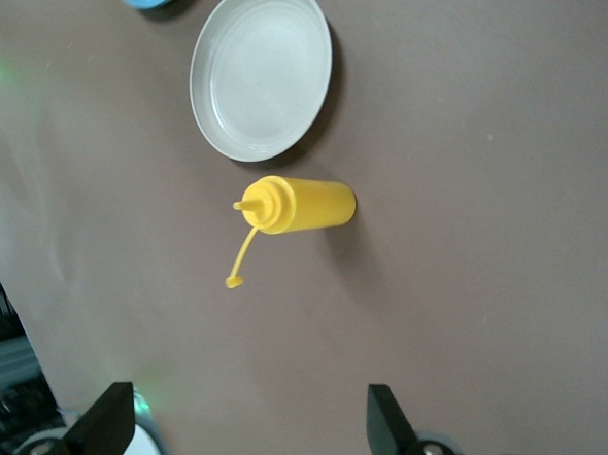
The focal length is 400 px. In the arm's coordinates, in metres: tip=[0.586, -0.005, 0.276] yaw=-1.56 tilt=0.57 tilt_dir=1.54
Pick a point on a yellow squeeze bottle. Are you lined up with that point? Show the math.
Yellow squeeze bottle: pixel (276, 205)
Spot straight below the gripper: (417, 285)
Gap right in the picture ~ -0.071 m
Gap up in the picture ~ 0.080 m
Picture right, in the arm's axes = (cos(yaw), sin(yaw)) = (cos(-1.56), sin(-1.56)) = (0.011, -1.000)
Picture up, in the arm's axes = (-sin(yaw), cos(yaw)) = (1.000, 0.011)
Move = gap right * picture right + gap up * picture up = -0.071 * (0.011, -1.000) + 0.080 * (1.000, 0.011) = (0.079, 0.072) m
Target = tip + move = (0.586, -0.005) + (0.079, 0.072) = (0.665, 0.067) m
Distance to move = sqrt(0.079**2 + 0.072**2) = 0.107 m
Lined up (within 0.02 m)? 0.107 >= 0.02, so no
